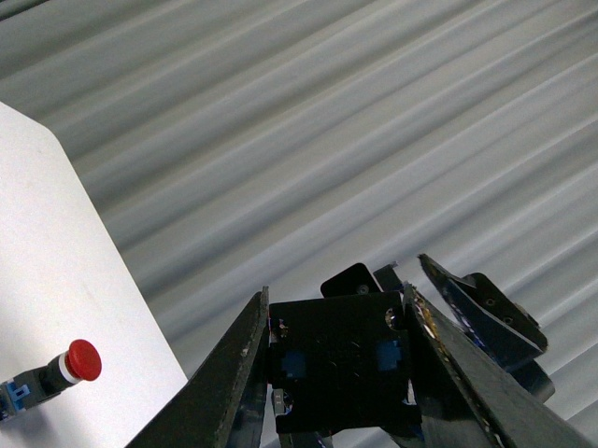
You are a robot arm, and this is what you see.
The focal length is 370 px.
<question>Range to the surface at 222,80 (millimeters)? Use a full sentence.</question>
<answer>From the viewpoint of this photo, the surface at 222,80 is 984 millimeters away.</answer>
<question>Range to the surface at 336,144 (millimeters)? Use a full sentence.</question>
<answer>From the viewpoint of this photo, the surface at 336,144 is 987 millimeters away.</answer>
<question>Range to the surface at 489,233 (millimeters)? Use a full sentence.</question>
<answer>From the viewpoint of this photo, the surface at 489,233 is 977 millimeters away.</answer>
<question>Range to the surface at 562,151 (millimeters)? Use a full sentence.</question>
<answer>From the viewpoint of this photo, the surface at 562,151 is 1030 millimeters away.</answer>
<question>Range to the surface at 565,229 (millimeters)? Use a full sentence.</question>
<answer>From the viewpoint of this photo, the surface at 565,229 is 1001 millimeters away.</answer>
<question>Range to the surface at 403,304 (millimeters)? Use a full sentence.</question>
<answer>From the viewpoint of this photo, the surface at 403,304 is 92 millimeters away.</answer>
